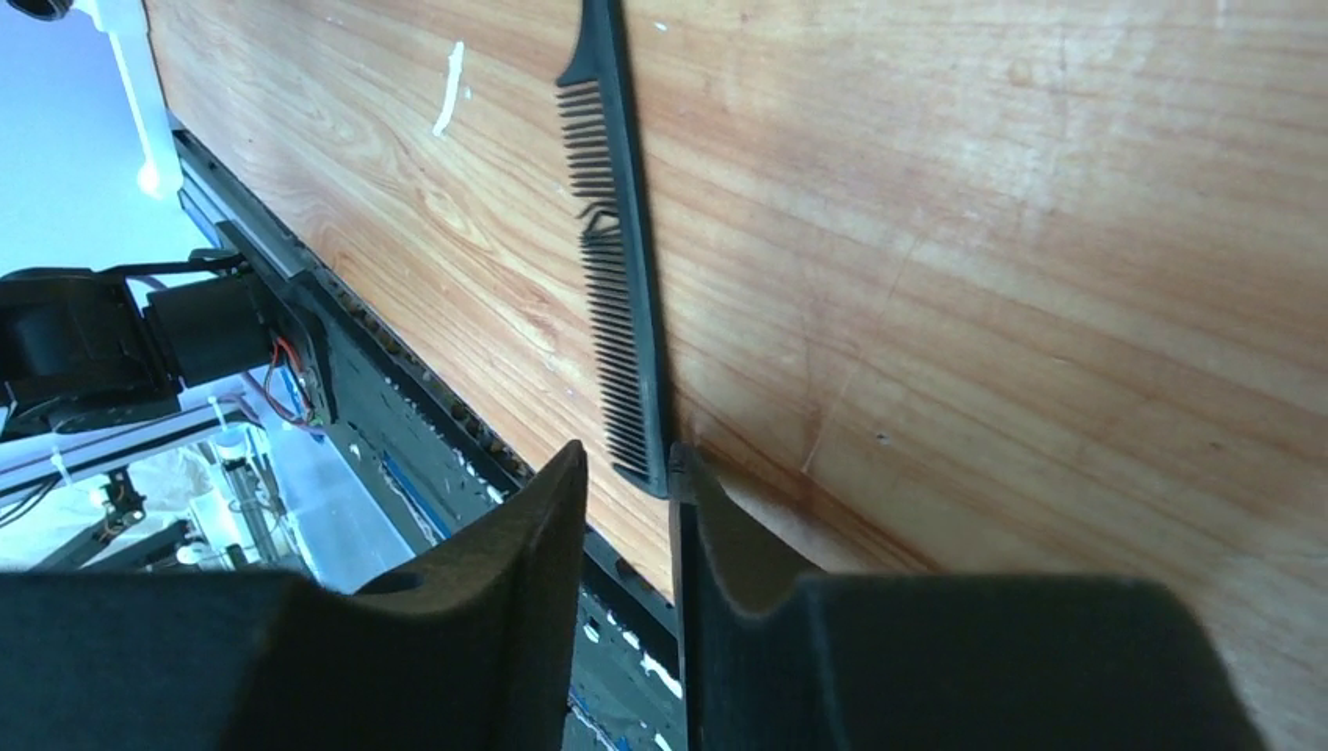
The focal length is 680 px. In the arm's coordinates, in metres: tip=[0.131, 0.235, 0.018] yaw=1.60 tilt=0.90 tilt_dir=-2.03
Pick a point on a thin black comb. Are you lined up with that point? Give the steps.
Thin black comb: at (597, 108)
Where the gripper would land if lowered straight down: (660, 445)
Error right in the picture ≈ -0.019 m
Error up in the picture ≈ 0.071 m
Picture right, in the arm's axes = (cos(yaw), sin(yaw)) = (cos(1.60), sin(1.60)) = (-0.029, 1.000)
Picture up, in the arm's axes = (-sin(yaw), cos(yaw)) = (-1.000, -0.029)
Move = error right × picture right + error up × picture up = -0.019 × (-0.029, 1.000) + 0.071 × (-1.000, -0.029) = (-0.070, -0.021) m
New position = tip + move = (0.131, 0.235) + (-0.070, -0.021) = (0.061, 0.214) m
Length of the move = √((-0.070)² + (-0.021)²) = 0.073 m
Lined up (within 0.02 m)? 0.073 ≥ 0.02, so no
